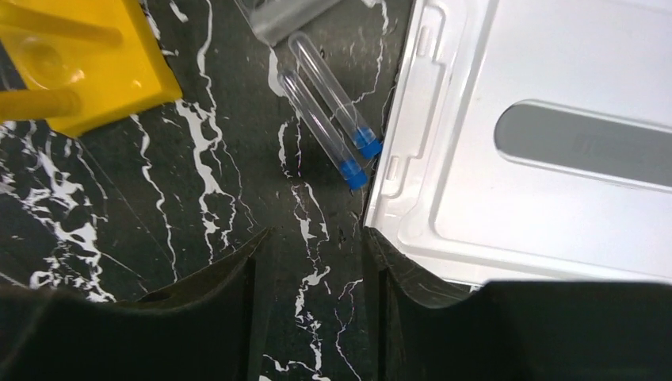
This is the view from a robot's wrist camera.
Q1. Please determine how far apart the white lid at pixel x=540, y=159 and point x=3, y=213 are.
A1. 35.2 cm.

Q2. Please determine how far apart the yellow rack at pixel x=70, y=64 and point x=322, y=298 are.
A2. 21.2 cm.

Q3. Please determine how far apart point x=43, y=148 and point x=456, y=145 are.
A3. 25.9 cm.

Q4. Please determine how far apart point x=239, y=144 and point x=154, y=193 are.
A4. 6.7 cm.

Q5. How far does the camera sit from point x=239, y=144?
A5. 21.9 cm.

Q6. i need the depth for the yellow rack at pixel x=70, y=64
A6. 18.8 cm.

